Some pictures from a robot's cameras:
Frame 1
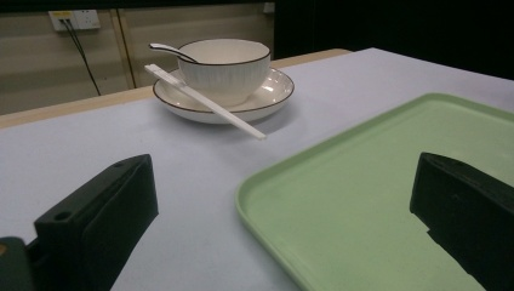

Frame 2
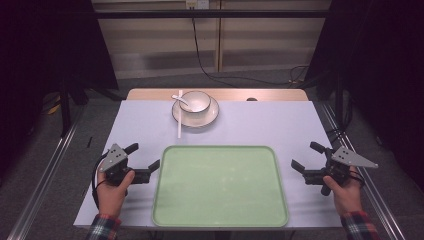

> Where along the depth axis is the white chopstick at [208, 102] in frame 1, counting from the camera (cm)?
About 28.4 cm.
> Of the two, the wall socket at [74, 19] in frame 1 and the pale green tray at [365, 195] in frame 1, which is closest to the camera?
The pale green tray.
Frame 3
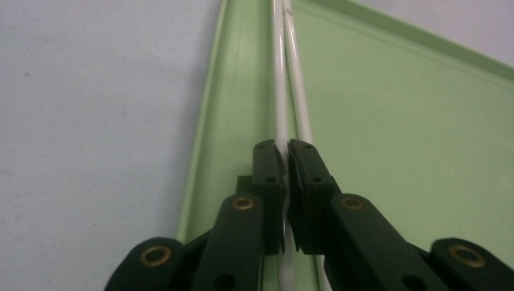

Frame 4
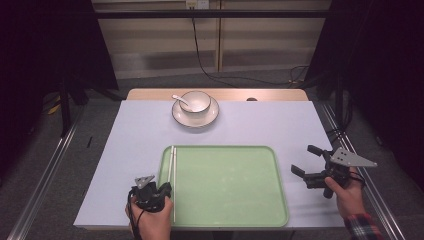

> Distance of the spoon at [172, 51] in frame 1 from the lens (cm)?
About 29.3 cm.
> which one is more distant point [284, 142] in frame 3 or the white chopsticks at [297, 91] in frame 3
The white chopsticks at [297, 91] in frame 3.
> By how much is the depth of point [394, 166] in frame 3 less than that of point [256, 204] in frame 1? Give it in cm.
5.5 cm.
